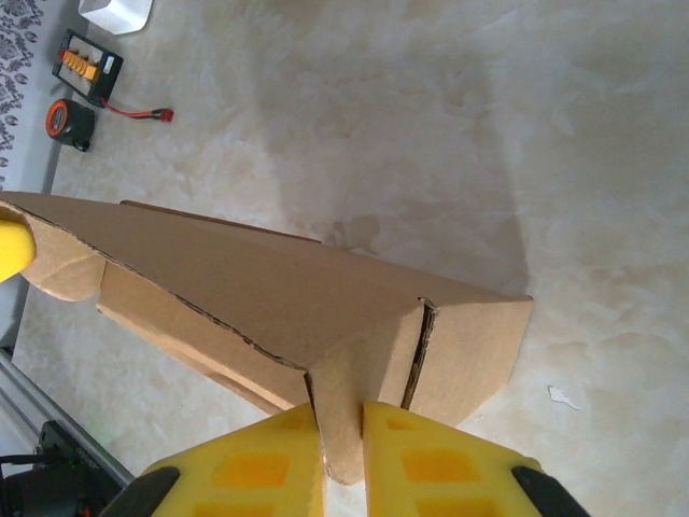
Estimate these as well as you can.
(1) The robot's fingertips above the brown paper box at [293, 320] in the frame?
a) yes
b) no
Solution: b
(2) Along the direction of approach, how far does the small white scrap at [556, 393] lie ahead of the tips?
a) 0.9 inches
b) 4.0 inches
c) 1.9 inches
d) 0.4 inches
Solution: b
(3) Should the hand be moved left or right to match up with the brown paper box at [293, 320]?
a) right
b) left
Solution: b
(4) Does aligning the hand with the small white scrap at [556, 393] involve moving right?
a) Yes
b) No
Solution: a
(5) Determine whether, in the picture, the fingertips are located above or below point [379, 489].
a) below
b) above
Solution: b
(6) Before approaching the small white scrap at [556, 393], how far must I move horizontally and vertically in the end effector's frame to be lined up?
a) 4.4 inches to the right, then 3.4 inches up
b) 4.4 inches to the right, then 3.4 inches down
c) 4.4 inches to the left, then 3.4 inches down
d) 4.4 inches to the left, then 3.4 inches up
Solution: b
